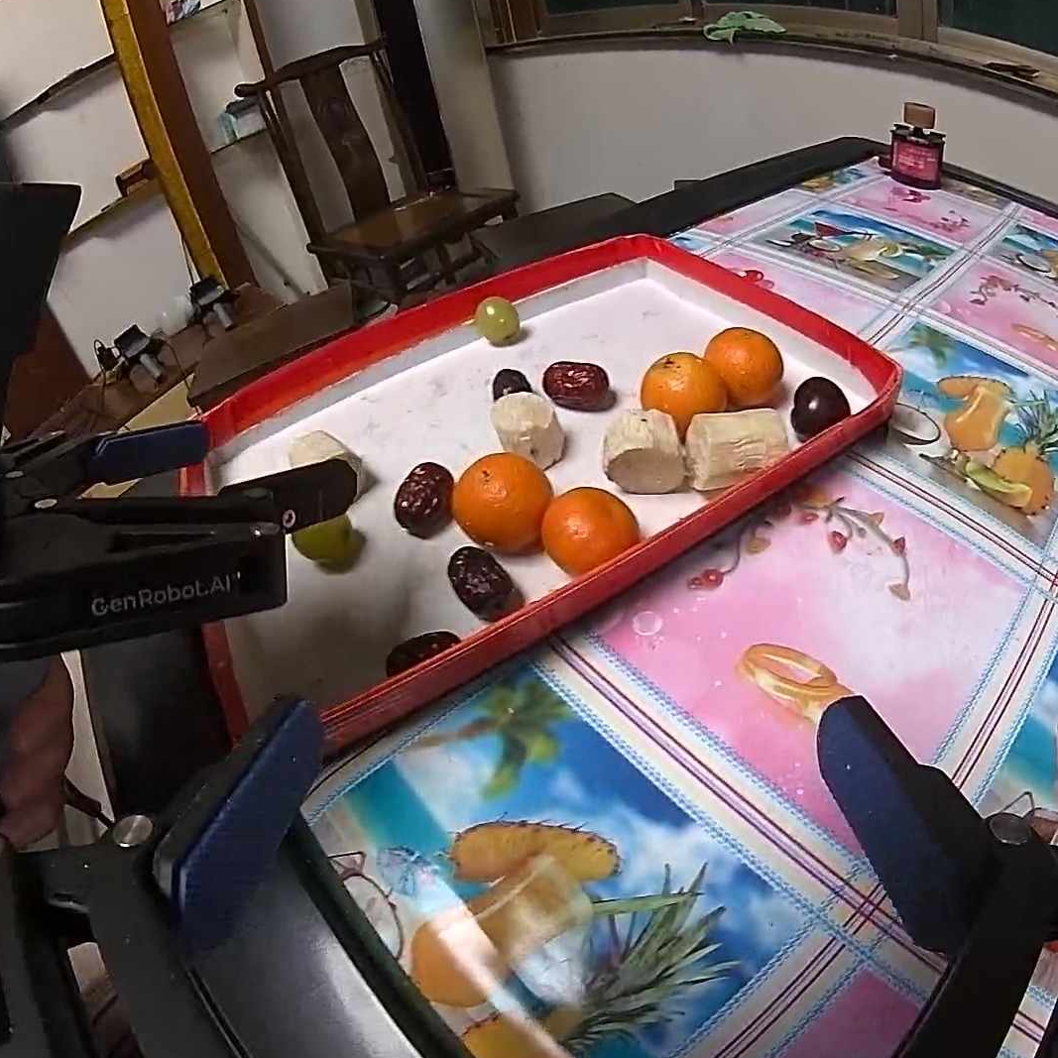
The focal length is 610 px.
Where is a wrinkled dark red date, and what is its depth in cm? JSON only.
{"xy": [580, 387], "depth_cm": 26.9}
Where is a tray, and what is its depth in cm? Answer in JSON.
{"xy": [404, 387], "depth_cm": 31.6}
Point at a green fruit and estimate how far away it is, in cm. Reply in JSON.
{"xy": [498, 324], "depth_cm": 32.3}
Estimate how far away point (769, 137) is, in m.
1.246
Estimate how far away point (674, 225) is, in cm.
43.8
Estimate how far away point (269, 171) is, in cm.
154.1
